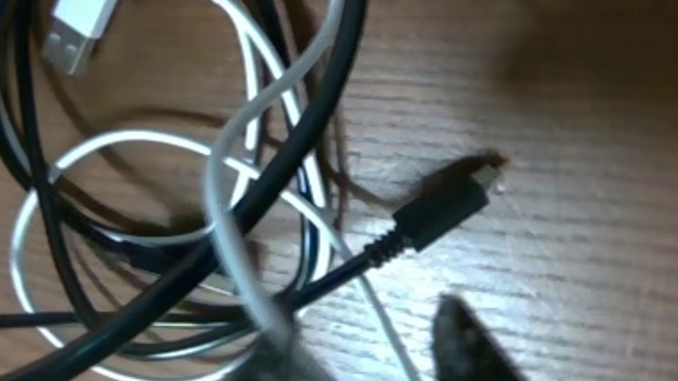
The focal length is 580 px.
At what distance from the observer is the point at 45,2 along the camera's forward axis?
169 millimetres

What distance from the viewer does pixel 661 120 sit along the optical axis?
0.400 ft

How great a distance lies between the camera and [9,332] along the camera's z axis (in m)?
0.216

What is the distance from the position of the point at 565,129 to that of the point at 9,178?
6.83 inches

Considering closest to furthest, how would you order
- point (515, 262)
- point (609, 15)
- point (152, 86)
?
point (609, 15)
point (515, 262)
point (152, 86)

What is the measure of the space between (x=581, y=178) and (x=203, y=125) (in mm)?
100

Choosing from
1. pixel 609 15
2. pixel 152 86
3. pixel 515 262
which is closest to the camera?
pixel 609 15

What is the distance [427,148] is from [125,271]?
0.352 feet

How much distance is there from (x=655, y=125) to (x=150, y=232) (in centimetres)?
14.2

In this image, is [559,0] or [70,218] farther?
[70,218]

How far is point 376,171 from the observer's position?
14.9 cm

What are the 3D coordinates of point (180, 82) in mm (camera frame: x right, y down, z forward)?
(-44, -30, 161)

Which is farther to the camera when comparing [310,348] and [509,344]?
[310,348]

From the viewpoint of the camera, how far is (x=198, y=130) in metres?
0.164

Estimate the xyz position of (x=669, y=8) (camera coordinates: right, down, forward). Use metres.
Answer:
(0.069, -0.038, 0.115)

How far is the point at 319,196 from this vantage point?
0.151 metres

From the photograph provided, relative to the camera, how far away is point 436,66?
0.135 m

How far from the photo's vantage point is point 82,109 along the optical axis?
0.175m

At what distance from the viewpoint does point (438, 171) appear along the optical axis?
0.468ft

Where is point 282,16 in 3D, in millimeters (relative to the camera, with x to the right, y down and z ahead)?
(-14, -44, 145)

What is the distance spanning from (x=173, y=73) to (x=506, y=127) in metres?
0.091

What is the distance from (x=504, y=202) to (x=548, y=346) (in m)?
0.039

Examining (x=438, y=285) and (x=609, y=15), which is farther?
(x=438, y=285)
